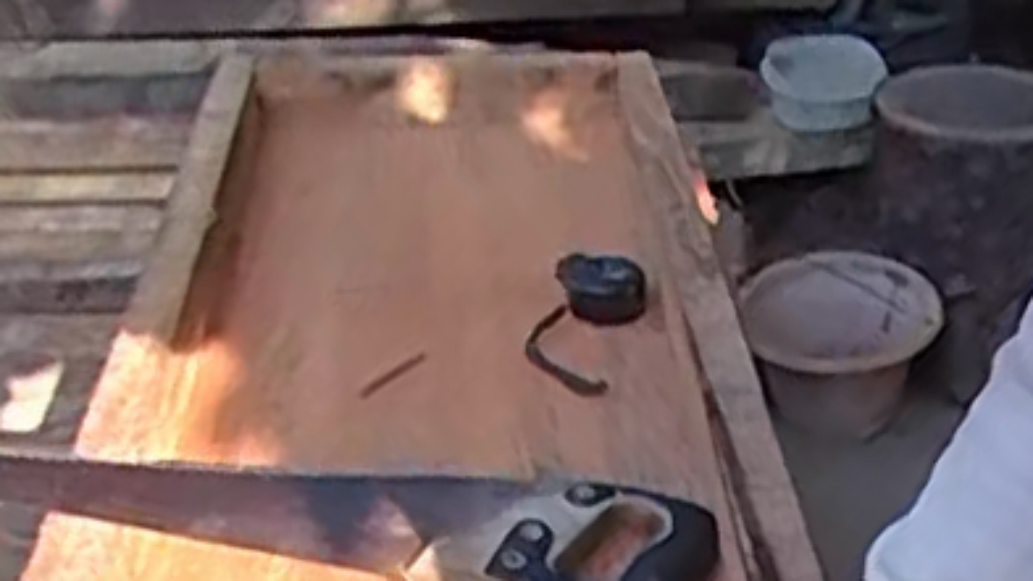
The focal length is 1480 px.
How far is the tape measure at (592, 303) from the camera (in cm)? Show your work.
Endpoints: (624, 256), (562, 385)
Physical span ≈ 10.4 cm
Span in the image = √((624 − 562)² + (385 − 256)²) = 143 px
Depth = focal length × physical span / span in the image = 1480 × 10.4 / 143 = 107.6 cm
